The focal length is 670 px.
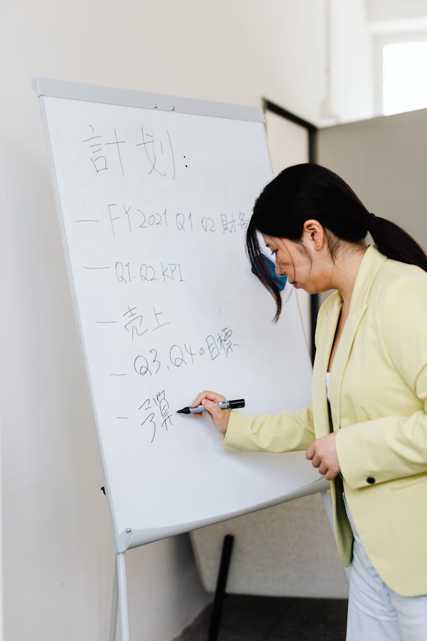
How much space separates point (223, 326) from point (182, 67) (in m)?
1.11

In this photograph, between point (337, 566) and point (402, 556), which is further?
point (337, 566)

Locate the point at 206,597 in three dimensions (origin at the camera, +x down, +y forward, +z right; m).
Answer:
(1.03, 2.51, -0.03)

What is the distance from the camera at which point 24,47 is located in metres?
1.68

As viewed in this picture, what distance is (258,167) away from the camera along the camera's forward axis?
1813 mm

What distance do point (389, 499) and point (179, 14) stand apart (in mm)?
1795

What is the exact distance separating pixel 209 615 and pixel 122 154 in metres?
1.72

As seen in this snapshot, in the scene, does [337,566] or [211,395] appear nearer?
[211,395]

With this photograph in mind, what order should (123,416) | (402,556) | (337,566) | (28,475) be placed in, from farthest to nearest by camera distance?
(337,566) → (28,475) → (123,416) → (402,556)

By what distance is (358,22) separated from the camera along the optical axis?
4.32 m

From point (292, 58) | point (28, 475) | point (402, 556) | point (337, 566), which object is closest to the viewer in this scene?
point (402, 556)

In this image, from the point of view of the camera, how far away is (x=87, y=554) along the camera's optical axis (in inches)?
74.5

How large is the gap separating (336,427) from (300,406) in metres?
0.47

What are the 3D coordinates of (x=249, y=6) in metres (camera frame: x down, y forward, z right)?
(-1.32, 2.84, 0.15)

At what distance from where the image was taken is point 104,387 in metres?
1.41

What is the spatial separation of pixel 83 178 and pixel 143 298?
0.96 ft

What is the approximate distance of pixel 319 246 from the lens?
1.28 meters

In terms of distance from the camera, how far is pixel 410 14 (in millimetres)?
4445

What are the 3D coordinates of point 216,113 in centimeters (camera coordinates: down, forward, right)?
(-54, 175, 1)

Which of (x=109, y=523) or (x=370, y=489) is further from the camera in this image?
(x=109, y=523)

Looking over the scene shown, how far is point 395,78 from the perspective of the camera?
465cm

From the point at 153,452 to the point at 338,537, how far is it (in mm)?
424

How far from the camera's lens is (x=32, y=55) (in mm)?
1700
